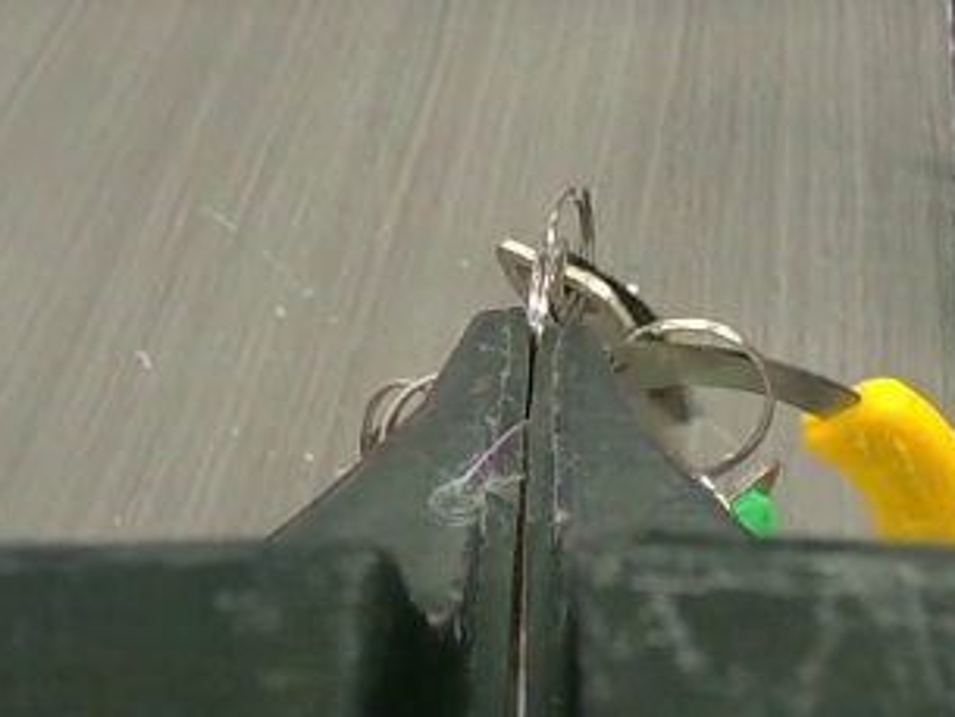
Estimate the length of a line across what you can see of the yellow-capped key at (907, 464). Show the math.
Physical size: about 1.6 cm
Opposite edges: (864, 499), (953, 429)
Size in the image = sqrt((953 - 864)^2 + (499 - 429)^2) = 113 px
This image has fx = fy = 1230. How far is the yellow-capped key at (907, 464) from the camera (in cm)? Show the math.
Distance from the camera = focal length * physical size / size in the image = 1230 * 1.6 / 113 = 17.4 cm
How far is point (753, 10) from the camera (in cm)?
71.1
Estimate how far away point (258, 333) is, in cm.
61.4
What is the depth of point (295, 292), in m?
0.628
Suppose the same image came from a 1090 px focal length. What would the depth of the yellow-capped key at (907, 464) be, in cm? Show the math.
Distance from the camera = focal length * physical size / size in the image = 1090 * 1.6 / 113 = 15.4 cm
